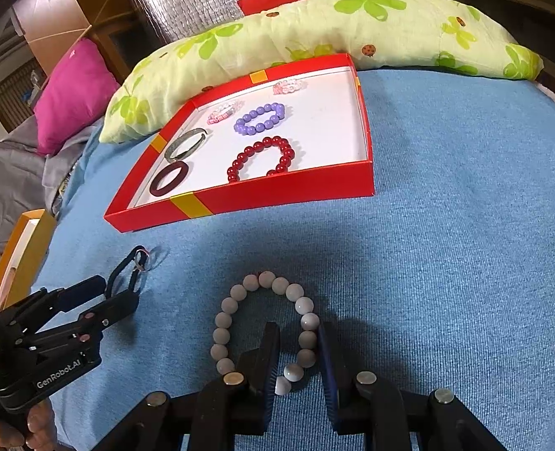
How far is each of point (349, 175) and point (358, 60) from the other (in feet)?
0.838

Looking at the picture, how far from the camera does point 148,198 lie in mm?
265

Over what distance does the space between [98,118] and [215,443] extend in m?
0.938

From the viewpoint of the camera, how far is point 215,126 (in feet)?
1.023

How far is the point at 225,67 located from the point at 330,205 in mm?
298

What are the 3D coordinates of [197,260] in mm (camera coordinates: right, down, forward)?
(-59, 25, 180)

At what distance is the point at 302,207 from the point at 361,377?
0.124 metres

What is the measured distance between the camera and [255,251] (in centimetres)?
16.5

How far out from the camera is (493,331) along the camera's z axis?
0.276 feet

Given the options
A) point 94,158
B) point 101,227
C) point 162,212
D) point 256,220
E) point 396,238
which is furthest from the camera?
point 94,158

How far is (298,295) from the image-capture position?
0.132 meters

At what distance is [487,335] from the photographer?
0.279 ft

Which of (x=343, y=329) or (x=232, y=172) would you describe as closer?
(x=343, y=329)

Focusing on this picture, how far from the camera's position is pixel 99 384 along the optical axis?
146mm

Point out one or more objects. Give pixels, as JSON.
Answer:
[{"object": "white bead bracelet", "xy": [309, 322]}]

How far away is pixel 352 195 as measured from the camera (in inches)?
6.45

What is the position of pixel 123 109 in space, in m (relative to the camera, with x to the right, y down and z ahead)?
(-0.292, -0.232, 0.388)

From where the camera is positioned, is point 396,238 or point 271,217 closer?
point 396,238
